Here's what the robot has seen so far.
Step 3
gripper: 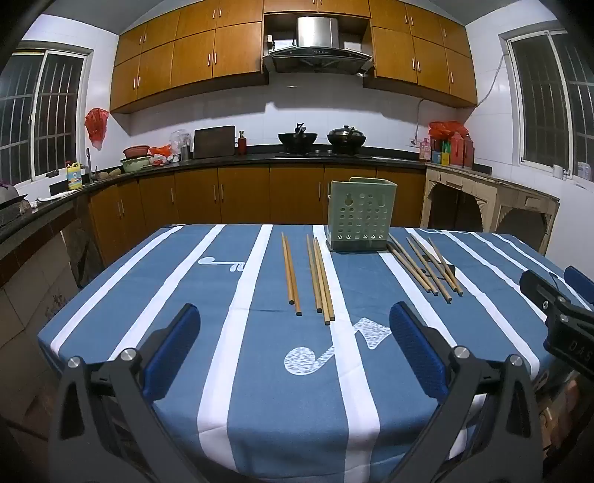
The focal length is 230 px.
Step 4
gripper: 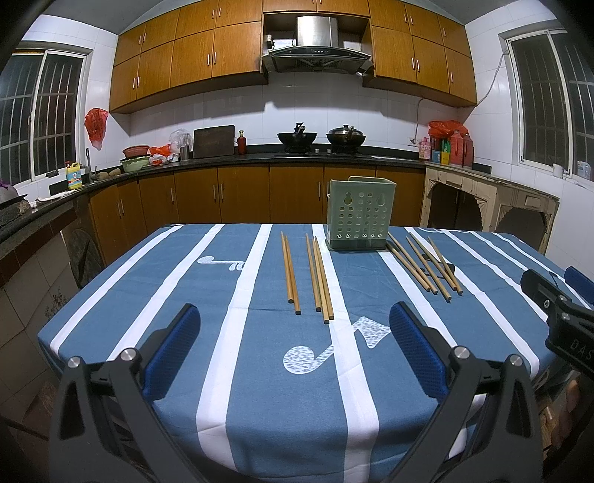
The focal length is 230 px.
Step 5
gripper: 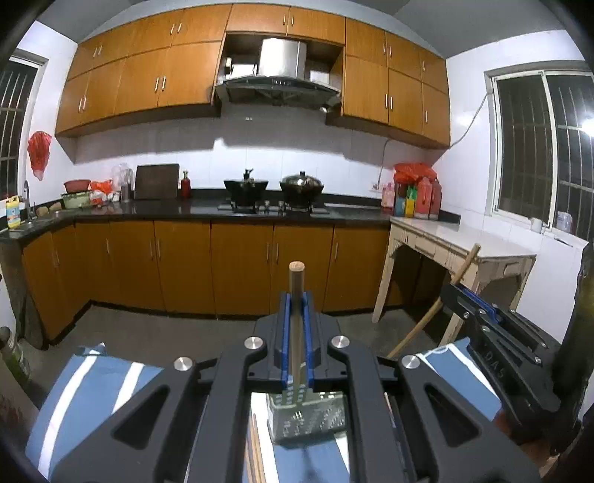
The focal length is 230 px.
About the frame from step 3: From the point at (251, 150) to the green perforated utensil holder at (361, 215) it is 184 centimetres.
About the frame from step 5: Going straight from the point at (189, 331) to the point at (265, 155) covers 145 centimetres.
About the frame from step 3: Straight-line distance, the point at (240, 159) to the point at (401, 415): 168 centimetres.
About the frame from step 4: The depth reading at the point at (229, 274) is 37 centimetres.
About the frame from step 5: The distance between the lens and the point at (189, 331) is 132 centimetres.
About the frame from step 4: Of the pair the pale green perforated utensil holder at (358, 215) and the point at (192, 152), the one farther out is the point at (192, 152).
